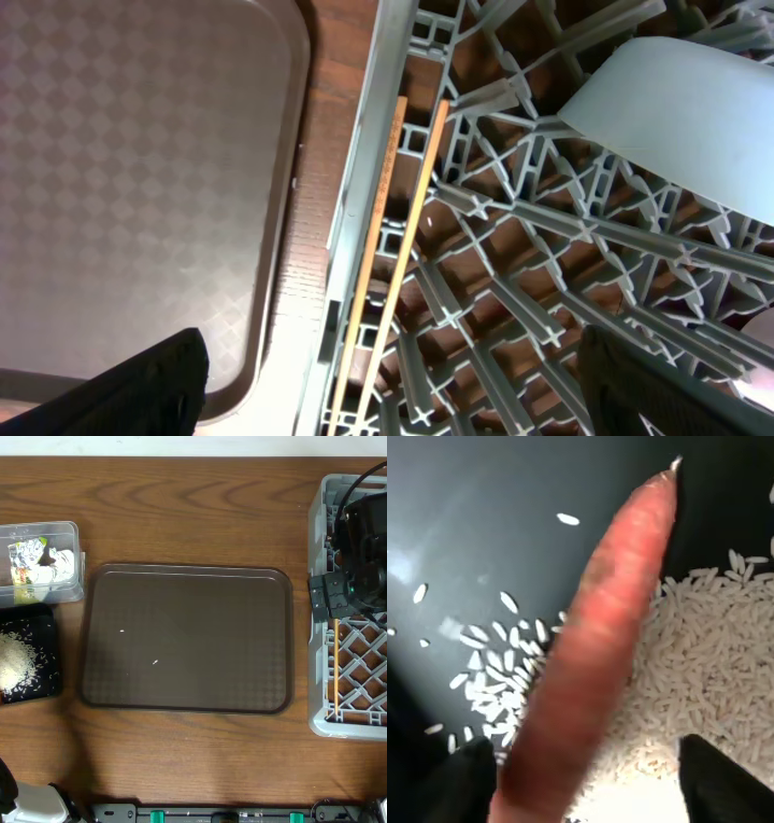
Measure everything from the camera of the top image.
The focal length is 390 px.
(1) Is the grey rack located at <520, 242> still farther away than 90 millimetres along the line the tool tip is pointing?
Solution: Yes
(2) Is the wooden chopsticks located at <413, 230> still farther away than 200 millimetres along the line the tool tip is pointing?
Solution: No
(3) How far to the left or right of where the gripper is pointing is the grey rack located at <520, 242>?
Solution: Just about 3.8 inches right.
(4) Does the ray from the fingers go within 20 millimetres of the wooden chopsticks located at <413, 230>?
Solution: No
